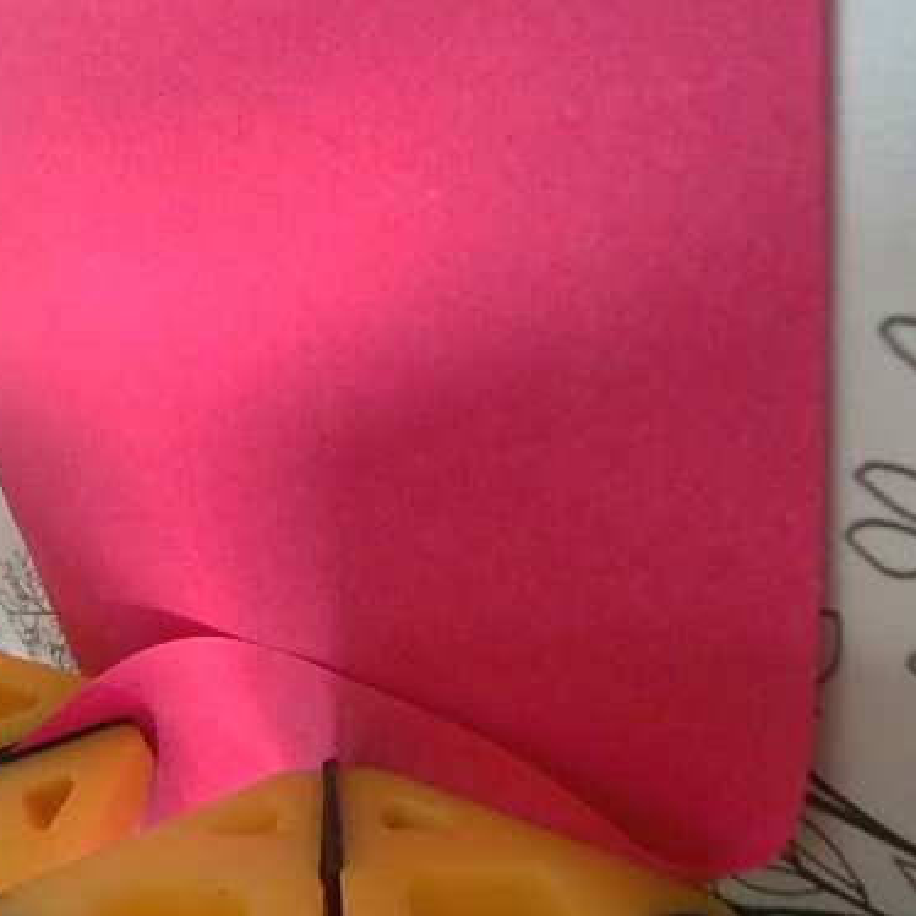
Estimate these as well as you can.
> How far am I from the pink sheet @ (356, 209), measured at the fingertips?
Measured from the fingertips, the pink sheet @ (356, 209) is 5.9 cm away.
